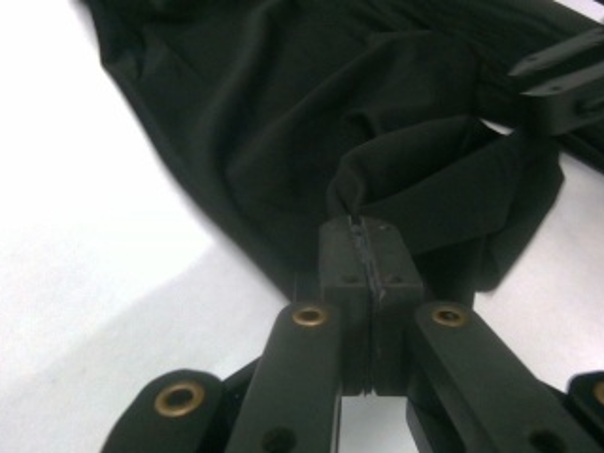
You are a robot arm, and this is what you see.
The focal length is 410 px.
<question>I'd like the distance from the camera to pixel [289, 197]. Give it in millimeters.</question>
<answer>176</answer>
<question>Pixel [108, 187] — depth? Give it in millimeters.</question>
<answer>168</answer>
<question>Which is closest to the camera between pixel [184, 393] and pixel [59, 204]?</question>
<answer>pixel [184, 393]</answer>
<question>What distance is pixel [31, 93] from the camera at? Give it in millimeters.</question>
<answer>189</answer>
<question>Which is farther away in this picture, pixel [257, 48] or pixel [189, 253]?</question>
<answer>pixel [257, 48]</answer>
